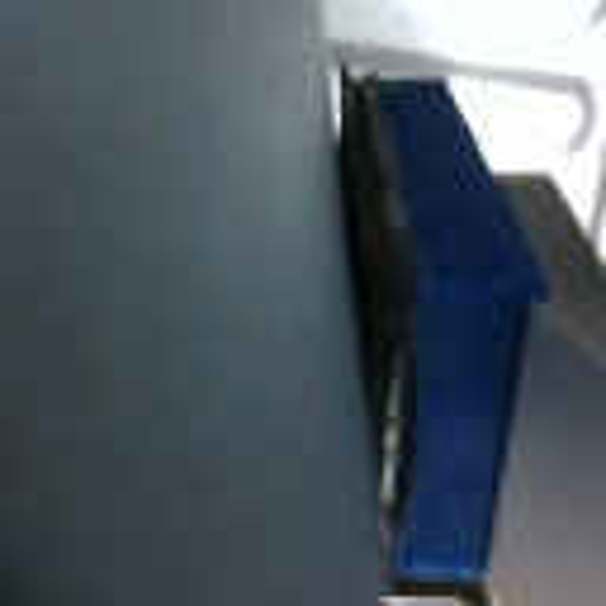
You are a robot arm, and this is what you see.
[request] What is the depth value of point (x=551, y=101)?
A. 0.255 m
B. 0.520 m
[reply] A
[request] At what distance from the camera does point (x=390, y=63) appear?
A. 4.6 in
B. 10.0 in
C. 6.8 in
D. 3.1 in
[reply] B
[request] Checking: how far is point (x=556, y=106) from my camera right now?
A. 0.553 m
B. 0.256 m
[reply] B
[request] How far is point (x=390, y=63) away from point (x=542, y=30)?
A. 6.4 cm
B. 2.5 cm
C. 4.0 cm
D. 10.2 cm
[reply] A
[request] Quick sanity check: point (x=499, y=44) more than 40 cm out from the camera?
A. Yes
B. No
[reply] B
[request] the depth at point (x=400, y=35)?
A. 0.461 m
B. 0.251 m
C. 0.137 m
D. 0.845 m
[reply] B
